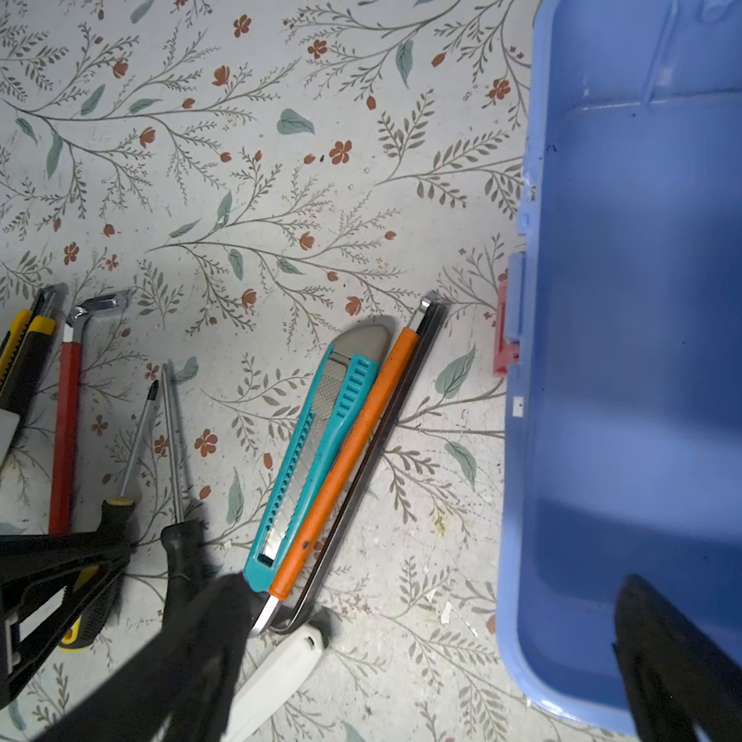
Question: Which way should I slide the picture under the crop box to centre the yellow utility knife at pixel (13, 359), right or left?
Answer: right

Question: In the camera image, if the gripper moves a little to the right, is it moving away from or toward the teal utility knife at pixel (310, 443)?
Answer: away from

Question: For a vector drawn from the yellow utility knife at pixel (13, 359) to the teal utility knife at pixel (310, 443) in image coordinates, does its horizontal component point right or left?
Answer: right

